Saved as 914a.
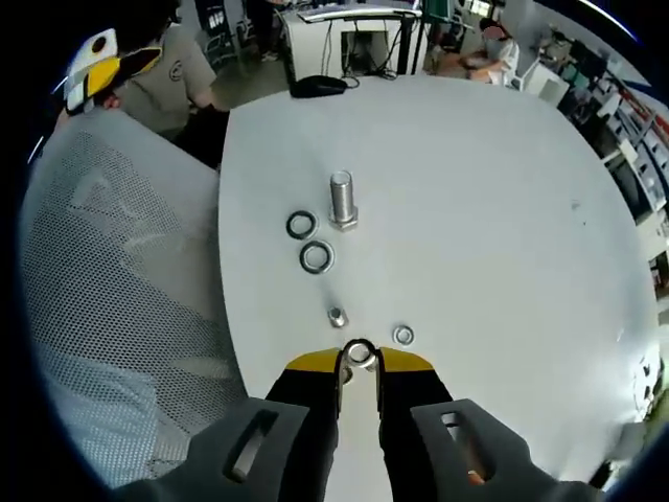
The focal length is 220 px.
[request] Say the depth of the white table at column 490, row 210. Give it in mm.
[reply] Roughly 249 mm
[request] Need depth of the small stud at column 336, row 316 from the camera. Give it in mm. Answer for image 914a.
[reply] Roughly 187 mm
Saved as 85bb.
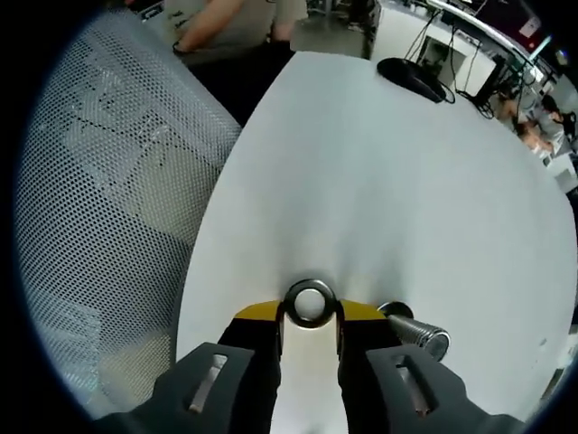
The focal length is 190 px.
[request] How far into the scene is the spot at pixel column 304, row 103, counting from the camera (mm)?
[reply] Roughly 187 mm
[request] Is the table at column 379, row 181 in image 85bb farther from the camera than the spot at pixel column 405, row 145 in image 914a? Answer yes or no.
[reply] No
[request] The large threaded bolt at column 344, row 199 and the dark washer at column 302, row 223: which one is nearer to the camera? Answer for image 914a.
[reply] The large threaded bolt
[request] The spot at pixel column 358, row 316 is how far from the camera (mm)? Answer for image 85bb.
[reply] Roughly 86 mm
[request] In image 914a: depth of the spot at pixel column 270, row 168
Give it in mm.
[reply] Roughly 273 mm
